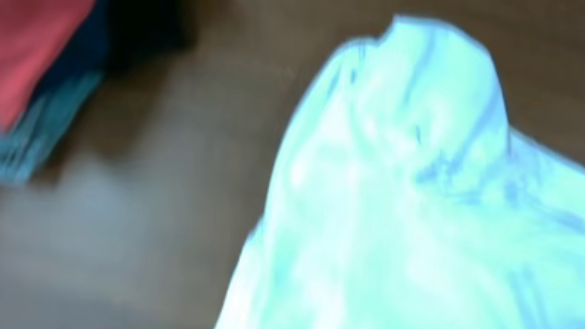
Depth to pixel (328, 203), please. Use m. Roughly 0.353m.
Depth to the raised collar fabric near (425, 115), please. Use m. Roughly 0.343m.
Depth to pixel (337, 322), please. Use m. Roughly 0.336m.
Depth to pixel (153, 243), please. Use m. Roughly 0.348m.
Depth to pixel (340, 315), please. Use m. Roughly 0.337m.
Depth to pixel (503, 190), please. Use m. Roughly 0.355m.
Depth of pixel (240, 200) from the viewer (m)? 0.354m or so.
